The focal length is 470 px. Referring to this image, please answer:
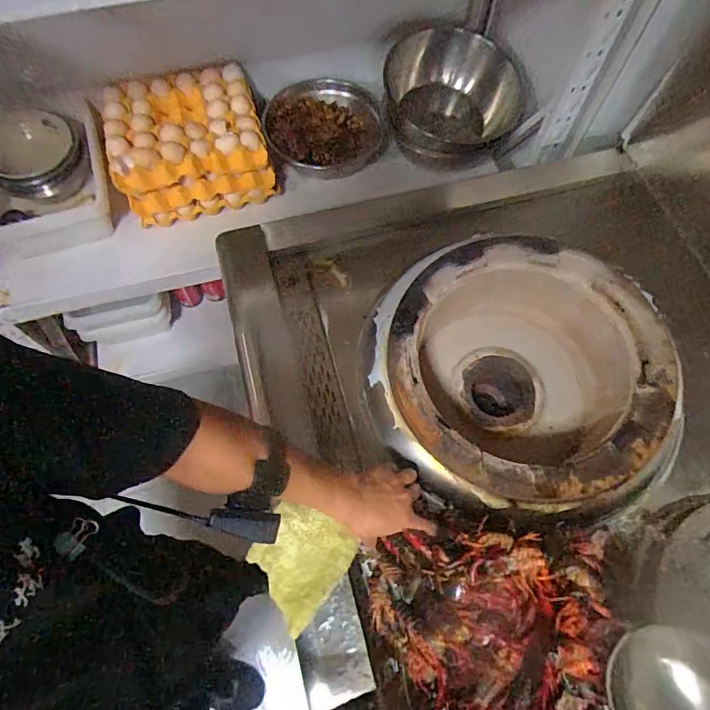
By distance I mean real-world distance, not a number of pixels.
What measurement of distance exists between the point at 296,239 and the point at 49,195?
50.4 cm

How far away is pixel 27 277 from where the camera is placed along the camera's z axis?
34.60 inches

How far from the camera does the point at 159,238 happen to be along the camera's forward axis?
0.931 meters

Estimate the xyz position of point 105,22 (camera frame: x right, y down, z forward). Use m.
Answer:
(-0.567, -0.755, 1.075)

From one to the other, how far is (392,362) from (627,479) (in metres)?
0.334

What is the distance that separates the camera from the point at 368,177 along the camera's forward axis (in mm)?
973

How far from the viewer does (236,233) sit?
77.2 cm

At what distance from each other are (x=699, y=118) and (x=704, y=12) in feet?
0.608

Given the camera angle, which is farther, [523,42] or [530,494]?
[523,42]

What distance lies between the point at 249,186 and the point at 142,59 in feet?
1.732

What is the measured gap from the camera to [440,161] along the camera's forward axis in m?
0.964

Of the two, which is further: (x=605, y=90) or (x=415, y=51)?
(x=415, y=51)

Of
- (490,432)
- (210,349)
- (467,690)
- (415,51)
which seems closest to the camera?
(467,690)

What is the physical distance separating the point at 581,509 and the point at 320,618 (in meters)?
0.353

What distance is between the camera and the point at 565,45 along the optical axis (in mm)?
858

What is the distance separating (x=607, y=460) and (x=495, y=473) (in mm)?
143

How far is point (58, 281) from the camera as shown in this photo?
89.5cm

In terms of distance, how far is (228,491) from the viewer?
45.1 cm

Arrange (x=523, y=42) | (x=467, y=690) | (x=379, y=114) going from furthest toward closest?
(x=379, y=114) → (x=523, y=42) → (x=467, y=690)

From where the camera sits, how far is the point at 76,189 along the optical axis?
2.943ft

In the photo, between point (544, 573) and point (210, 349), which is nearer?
point (544, 573)

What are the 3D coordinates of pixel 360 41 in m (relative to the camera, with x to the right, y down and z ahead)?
(0.012, -0.634, 0.955)

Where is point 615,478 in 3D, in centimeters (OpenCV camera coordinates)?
(32.6, 15.5, 59.2)
